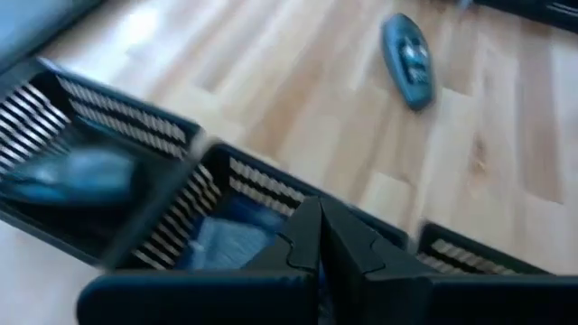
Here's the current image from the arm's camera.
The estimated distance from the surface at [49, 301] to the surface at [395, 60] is 0.37 meters.
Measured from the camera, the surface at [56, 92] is 0.25 meters away.
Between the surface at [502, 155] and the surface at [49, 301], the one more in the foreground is the surface at [49, 301].
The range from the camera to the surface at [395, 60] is 0.32 meters.
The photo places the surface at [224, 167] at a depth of 0.22 meters.
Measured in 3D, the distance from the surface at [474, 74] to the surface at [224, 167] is 0.33 meters.
